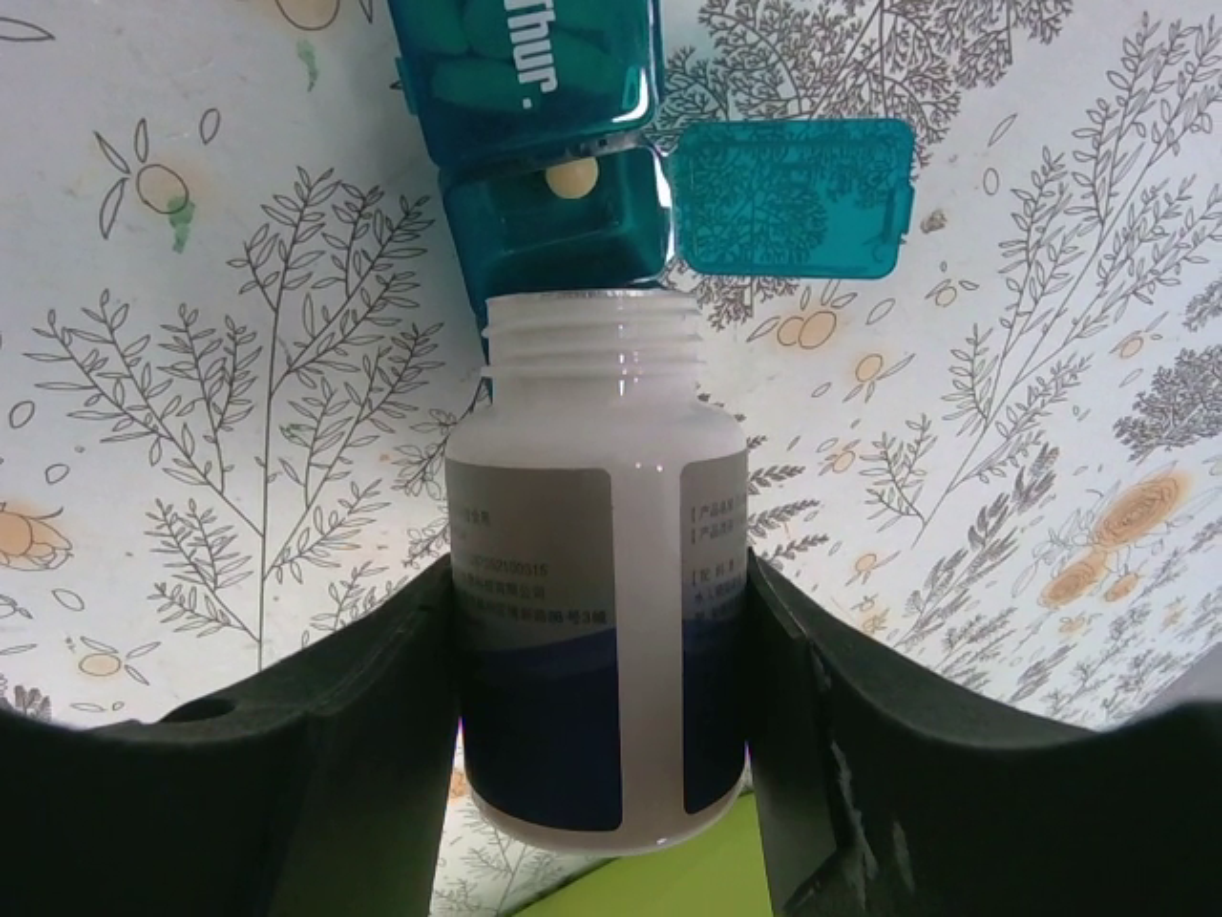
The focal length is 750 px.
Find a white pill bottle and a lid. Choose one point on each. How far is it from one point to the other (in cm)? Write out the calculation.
White pill bottle: pixel (596, 486), depth ≈ 10.5 cm
Lid: pixel (778, 199), depth ≈ 12.8 cm
Gap in the image plane ≈ 5.7 cm
Depth gap = 12.8 − 10.5 = 2.3 cm
Distance = √(gap in the image plane² + depth gap²) = √(5.7² + 2.3²) = 6.1 cm
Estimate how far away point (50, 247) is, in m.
0.130
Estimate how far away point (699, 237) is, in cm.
13.7
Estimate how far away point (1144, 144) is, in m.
0.184
